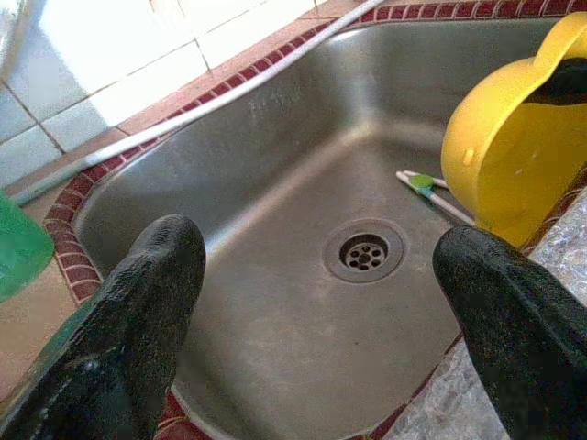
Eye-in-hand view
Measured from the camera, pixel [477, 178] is 212 mm away.
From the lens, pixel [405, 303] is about 334 mm away.
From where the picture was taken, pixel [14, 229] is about 227 mm away.
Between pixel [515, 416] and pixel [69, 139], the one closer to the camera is pixel [515, 416].
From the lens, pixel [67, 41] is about 357 mm away.
